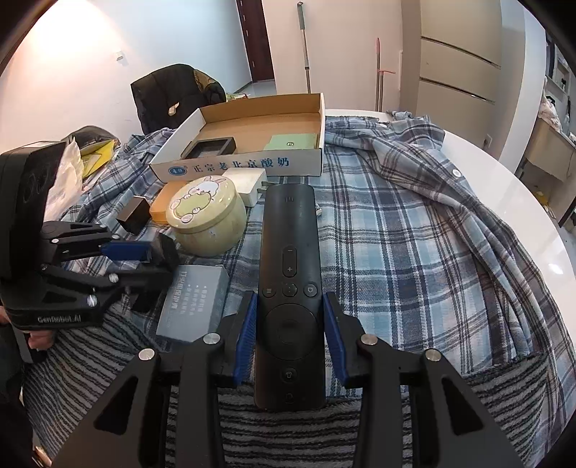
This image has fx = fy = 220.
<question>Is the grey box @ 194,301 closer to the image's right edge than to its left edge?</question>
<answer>no</answer>
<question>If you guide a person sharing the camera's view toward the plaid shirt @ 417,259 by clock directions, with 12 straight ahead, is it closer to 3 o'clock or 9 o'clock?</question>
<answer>3 o'clock</answer>
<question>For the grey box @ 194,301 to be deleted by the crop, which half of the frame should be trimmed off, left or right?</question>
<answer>left</answer>
